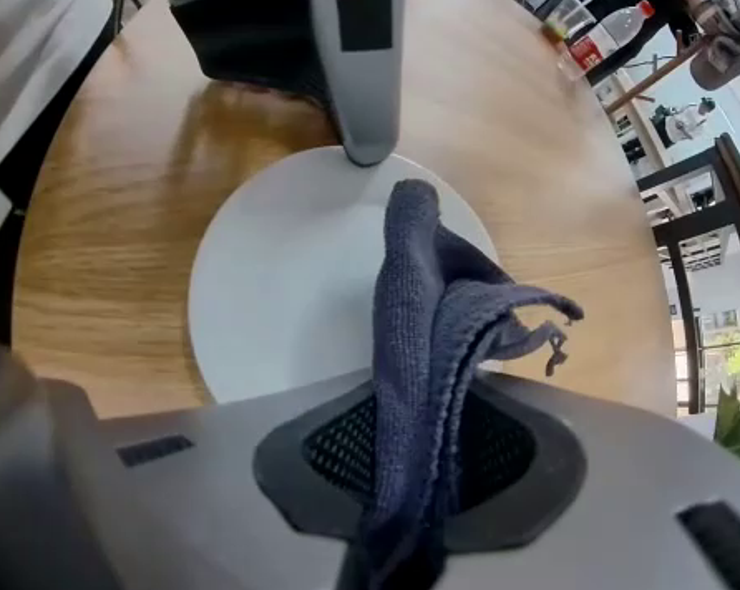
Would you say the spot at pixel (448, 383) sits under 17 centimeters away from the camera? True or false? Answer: true
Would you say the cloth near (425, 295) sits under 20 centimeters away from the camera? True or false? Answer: true
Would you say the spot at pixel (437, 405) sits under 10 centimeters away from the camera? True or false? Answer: true
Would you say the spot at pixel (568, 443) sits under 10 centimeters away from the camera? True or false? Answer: true
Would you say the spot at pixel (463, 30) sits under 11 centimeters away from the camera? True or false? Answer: false
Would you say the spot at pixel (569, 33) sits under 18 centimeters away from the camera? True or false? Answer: false
